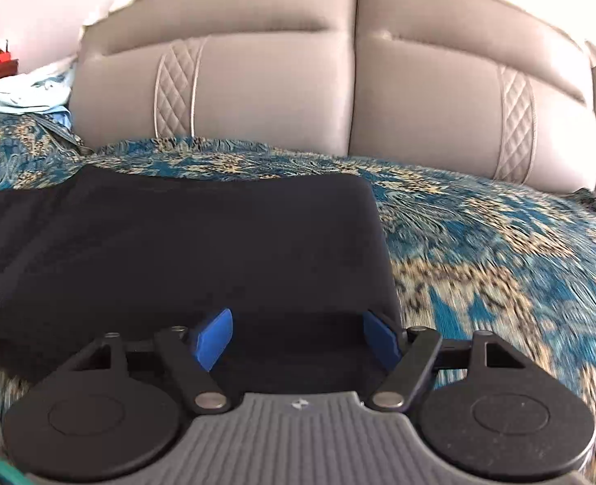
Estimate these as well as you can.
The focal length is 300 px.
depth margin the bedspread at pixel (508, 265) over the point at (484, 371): 150mm
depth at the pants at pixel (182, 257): 179mm
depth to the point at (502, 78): 443mm
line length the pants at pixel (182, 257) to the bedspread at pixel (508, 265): 250mm
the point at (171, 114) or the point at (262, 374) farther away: the point at (171, 114)
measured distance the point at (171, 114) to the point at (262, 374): 544mm
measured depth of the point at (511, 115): 452mm
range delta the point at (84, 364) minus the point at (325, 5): -405mm
